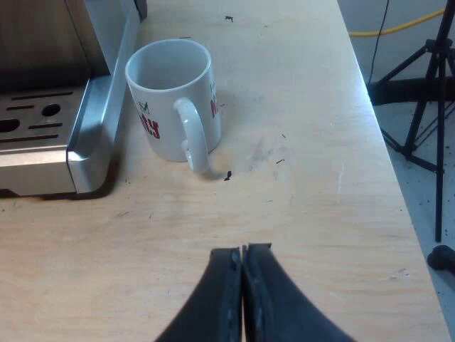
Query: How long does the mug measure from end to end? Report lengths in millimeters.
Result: Around 123 mm, longest side.
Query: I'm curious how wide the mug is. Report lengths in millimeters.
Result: 77 mm
